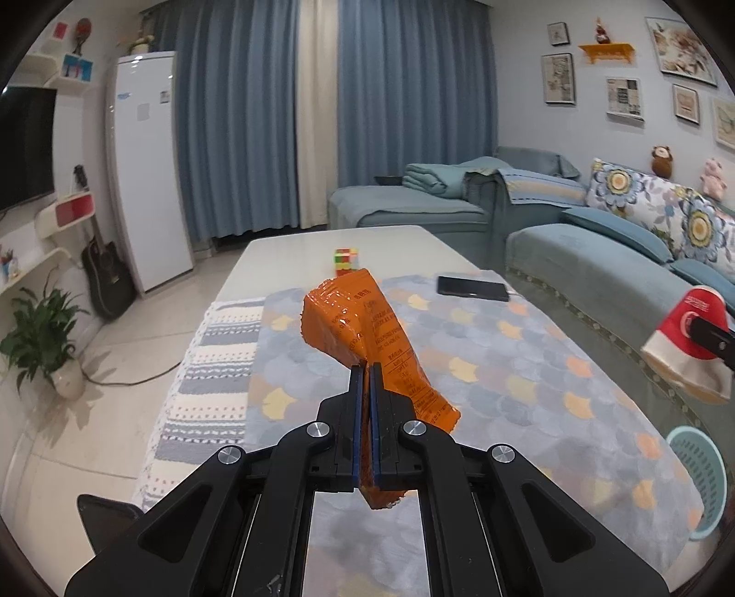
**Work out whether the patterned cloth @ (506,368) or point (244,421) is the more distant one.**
patterned cloth @ (506,368)

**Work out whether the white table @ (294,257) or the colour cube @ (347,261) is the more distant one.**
white table

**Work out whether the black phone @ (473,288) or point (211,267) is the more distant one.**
point (211,267)

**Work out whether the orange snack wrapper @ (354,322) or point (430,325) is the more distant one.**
point (430,325)

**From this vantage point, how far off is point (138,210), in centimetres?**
128.7

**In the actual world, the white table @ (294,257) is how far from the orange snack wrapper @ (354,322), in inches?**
29.6

